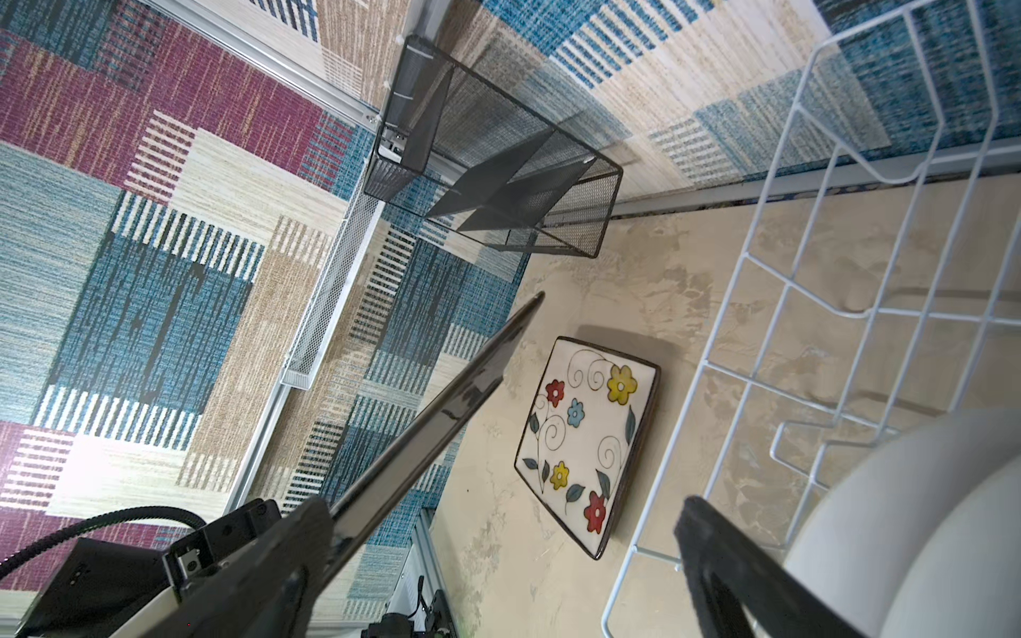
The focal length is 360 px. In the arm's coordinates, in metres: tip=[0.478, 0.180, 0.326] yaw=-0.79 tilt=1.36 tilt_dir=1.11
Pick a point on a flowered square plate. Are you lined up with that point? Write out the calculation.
Flowered square plate: at (590, 410)
Spot straight below the gripper: (920, 600)
Gap right in the image ≈ -0.210 m
Gap up in the image ≈ 0.200 m
Image right, in the arm's axes = (cos(yaw), sin(yaw)) = (cos(-0.79), sin(-0.79)) = (0.704, -0.710)
Image up, in the arm's axes = (-sin(yaw), cos(yaw)) = (0.710, 0.704)
Move = gap right × image right + gap up × image up = -0.210 × (0.704, -0.710) + 0.200 × (0.710, 0.704) = (-0.006, 0.290) m
New position = tip + move = (0.478, 0.180) + (-0.006, 0.290) = (0.472, 0.470) m
Length of the move = √((-0.006)² + 0.290²) = 0.290 m
Lined up (within 0.02 m)? 0.290 ≥ 0.02, so no
